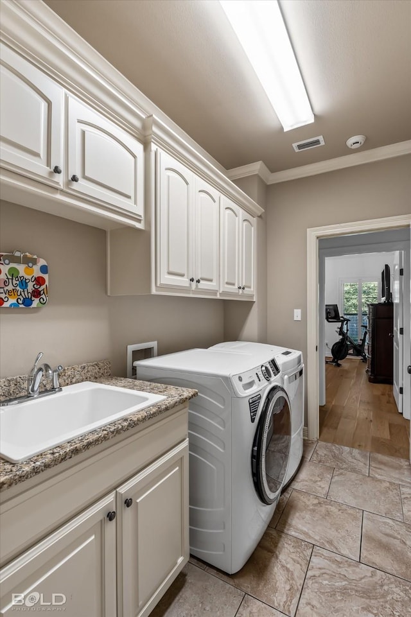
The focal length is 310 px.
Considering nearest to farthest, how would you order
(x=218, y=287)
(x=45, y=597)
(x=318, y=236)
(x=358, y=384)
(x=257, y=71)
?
(x=45, y=597) → (x=257, y=71) → (x=218, y=287) → (x=318, y=236) → (x=358, y=384)

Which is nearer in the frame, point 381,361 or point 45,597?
point 45,597

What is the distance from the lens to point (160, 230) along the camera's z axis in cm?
166

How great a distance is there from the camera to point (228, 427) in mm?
1467

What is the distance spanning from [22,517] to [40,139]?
1.18 meters

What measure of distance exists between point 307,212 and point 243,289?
104cm

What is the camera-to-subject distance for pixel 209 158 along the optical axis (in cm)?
261

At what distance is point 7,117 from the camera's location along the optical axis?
39.4 inches

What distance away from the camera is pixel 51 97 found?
1142mm

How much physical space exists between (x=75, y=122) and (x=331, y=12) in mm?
1234

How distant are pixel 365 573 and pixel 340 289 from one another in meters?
7.21

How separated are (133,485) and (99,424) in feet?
0.94

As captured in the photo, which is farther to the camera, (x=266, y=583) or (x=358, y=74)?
(x=358, y=74)

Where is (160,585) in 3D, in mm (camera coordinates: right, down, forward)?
(-182, 1130, 1266)

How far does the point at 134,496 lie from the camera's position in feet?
3.66

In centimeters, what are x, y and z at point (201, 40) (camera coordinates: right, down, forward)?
(-2, -130, 151)

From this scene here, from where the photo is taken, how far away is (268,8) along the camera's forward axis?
51.8 inches

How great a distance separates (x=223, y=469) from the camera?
1.49m

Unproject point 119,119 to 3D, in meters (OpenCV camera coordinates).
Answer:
(-0.40, -0.88, 1.45)

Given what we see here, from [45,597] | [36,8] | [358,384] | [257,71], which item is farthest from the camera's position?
[358,384]

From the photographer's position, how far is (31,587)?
31.1 inches

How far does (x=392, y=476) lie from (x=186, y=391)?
200 centimetres
